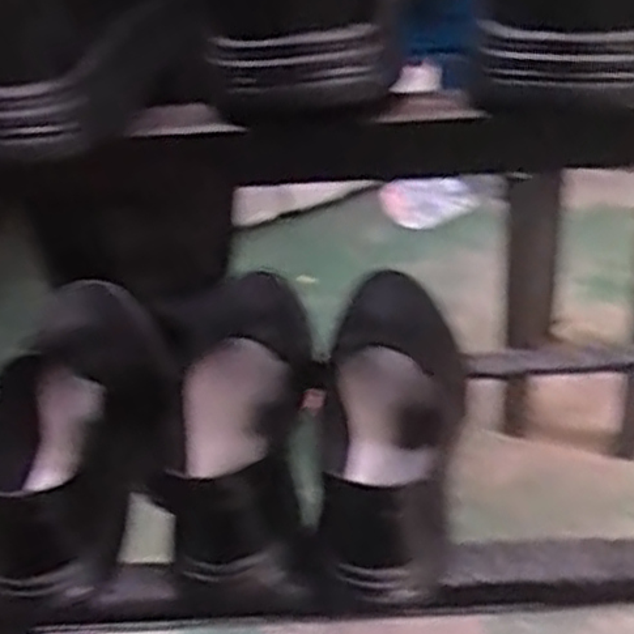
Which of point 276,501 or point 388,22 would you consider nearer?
point 388,22

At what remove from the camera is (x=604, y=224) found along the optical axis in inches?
71.30

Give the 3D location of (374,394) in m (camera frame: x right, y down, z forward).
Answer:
(0.041, 0.055, 0.682)

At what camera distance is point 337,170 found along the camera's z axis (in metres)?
0.380

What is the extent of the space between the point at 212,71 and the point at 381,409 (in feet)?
1.177

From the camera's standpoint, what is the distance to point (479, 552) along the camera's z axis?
561 mm

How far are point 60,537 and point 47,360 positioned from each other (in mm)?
126

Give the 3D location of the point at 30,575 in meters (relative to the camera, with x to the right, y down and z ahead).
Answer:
(-0.161, 0.146, 0.550)

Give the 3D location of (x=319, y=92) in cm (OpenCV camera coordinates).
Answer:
(0.1, -8.6, 36.2)

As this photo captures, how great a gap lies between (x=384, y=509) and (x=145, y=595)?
16.1cm

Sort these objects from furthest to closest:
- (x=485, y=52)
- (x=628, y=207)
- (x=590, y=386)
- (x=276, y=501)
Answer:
(x=628, y=207) → (x=590, y=386) → (x=276, y=501) → (x=485, y=52)

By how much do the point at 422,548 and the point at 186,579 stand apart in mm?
142

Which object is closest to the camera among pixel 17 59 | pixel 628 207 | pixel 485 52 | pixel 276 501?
pixel 485 52

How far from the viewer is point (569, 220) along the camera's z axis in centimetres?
180.2

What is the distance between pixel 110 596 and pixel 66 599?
25 millimetres

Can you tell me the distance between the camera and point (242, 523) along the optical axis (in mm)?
537

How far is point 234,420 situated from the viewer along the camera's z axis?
0.674m

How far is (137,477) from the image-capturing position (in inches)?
21.54

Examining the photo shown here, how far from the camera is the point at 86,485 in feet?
1.748

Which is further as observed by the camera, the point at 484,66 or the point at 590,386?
the point at 590,386

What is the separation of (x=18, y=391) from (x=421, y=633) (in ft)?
2.746

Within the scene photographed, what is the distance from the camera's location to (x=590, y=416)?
1491mm

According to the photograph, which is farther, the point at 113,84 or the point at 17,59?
the point at 17,59
